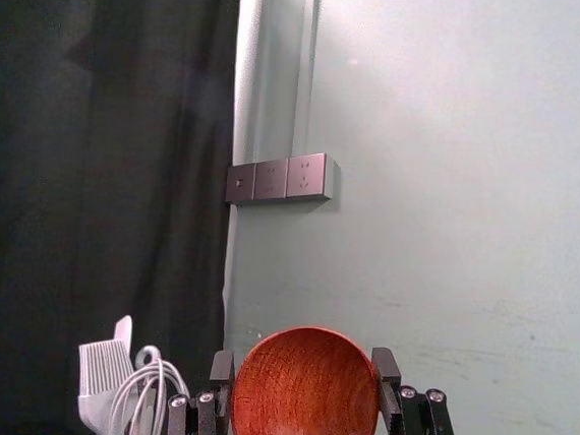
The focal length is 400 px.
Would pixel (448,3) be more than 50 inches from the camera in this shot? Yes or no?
no
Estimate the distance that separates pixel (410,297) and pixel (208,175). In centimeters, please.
51.8 centimeters
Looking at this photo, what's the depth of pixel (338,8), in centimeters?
89.4 centimeters
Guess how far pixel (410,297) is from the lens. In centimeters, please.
69.7 centimeters
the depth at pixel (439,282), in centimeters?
67.7 centimeters
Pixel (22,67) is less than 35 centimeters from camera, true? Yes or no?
no
